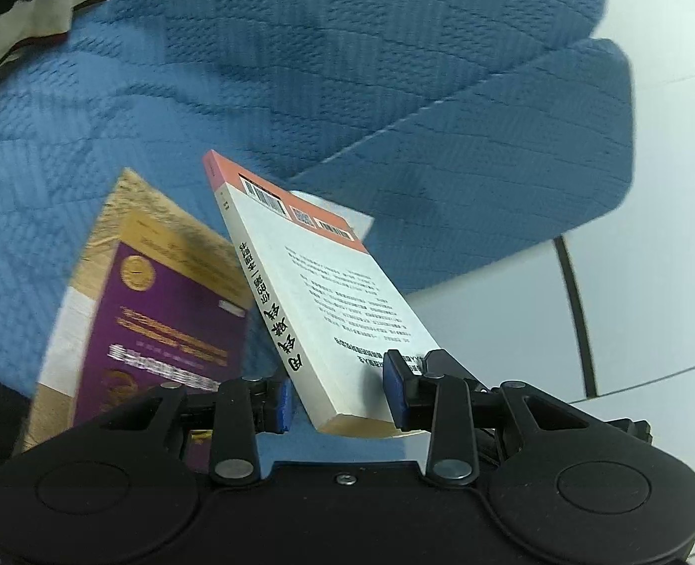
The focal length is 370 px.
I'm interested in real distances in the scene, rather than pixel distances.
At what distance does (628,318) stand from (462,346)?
361 mm

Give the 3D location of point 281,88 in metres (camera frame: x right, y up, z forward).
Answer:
(-0.080, 0.233, 0.404)

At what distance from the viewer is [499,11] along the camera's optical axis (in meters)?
0.306

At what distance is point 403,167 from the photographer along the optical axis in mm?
474

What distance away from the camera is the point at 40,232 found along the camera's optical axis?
228mm

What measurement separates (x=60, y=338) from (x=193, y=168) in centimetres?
24.5

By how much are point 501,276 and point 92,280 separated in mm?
746

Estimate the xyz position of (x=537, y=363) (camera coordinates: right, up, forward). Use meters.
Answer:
(0.369, -0.160, 0.654)

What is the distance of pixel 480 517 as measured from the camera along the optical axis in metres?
0.048

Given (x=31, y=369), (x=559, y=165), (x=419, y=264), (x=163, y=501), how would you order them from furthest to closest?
(x=419, y=264) > (x=559, y=165) > (x=31, y=369) > (x=163, y=501)

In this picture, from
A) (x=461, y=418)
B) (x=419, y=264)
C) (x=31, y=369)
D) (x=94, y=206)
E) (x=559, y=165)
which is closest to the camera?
(x=461, y=418)

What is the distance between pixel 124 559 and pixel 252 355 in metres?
0.382

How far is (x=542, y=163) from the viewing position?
46.8 cm

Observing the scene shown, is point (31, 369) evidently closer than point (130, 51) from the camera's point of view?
Yes

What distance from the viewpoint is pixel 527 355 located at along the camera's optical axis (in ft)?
2.206

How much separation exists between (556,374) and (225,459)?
0.715m

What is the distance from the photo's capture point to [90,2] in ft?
0.862

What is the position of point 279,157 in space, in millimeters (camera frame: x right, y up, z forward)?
(-90, 166, 475)

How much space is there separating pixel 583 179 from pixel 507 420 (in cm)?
57.2

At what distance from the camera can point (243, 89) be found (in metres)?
0.405

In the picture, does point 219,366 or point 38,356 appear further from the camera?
point 219,366

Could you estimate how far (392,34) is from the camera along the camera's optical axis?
13.52 inches

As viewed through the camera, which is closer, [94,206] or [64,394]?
[64,394]
